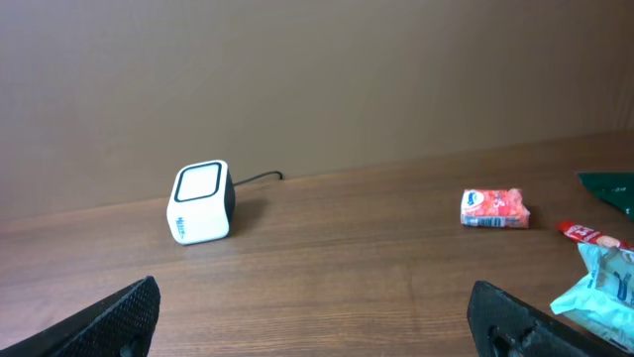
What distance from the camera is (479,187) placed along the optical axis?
48.4 centimetres

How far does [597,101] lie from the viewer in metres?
0.557

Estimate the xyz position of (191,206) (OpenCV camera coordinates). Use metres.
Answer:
(-0.180, 0.043, 0.473)

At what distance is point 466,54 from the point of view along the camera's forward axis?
53.5cm

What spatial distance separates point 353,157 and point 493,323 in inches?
21.63

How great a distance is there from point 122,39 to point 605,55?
81.3 centimetres

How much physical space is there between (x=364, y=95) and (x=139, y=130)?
436 millimetres

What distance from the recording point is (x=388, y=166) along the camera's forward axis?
0.612m

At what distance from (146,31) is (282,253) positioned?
441 mm

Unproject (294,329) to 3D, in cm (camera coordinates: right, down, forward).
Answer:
(-1.9, 15.0, 31.6)

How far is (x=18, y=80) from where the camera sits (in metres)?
0.590

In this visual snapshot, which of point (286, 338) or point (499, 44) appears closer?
point (286, 338)

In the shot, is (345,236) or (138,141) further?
(138,141)

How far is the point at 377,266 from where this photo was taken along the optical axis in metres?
0.375

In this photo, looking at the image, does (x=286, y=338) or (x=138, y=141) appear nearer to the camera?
(x=286, y=338)

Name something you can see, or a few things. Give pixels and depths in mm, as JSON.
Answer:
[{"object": "teal packet", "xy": [604, 283], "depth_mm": 271}, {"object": "pink packet", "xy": [494, 207], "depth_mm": 390}]

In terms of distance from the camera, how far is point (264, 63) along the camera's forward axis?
0.557 m

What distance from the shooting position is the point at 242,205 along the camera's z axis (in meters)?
0.579
